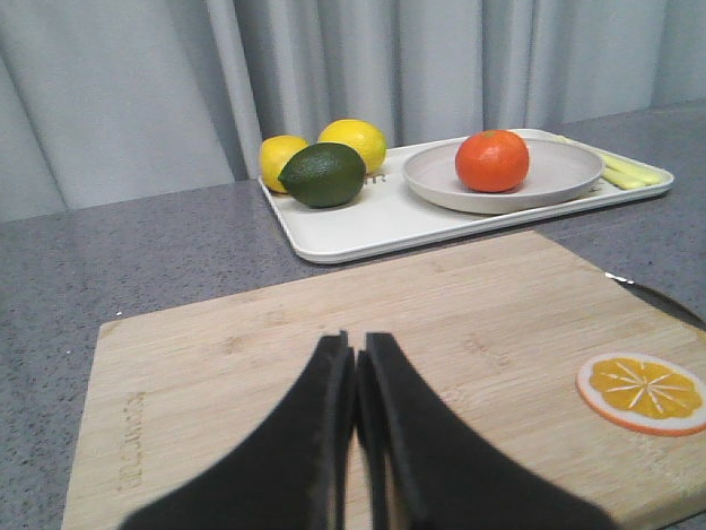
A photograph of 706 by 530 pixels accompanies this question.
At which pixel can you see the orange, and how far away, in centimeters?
[490, 161], 52.2 centimeters

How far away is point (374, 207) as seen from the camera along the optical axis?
55.2cm

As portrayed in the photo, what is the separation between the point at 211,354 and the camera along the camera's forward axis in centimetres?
32.5

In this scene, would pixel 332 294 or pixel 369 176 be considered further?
pixel 369 176

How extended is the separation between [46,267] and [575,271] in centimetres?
43.1

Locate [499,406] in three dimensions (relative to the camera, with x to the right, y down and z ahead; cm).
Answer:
(7.0, 6.7, 27.0)

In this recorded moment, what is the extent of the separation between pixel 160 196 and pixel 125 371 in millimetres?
365

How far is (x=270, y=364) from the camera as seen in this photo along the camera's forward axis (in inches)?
12.28

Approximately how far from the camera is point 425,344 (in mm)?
319

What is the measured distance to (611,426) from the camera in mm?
254

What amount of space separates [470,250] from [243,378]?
0.664ft

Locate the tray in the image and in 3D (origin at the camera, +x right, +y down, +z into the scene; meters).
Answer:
[367, 227], at (0.013, -0.034, 0.508)

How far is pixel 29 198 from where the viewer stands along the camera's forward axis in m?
0.601

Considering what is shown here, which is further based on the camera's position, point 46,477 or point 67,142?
point 67,142

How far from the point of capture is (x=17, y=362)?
36.4cm

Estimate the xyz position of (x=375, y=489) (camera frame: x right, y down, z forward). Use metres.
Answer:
(0.004, 0.036, 0.092)

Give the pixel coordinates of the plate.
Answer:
(559, 175)

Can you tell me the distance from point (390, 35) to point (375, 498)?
2.234ft

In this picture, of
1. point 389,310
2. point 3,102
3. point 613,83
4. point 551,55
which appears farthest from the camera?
point 613,83

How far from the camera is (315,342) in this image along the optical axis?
0.328 metres
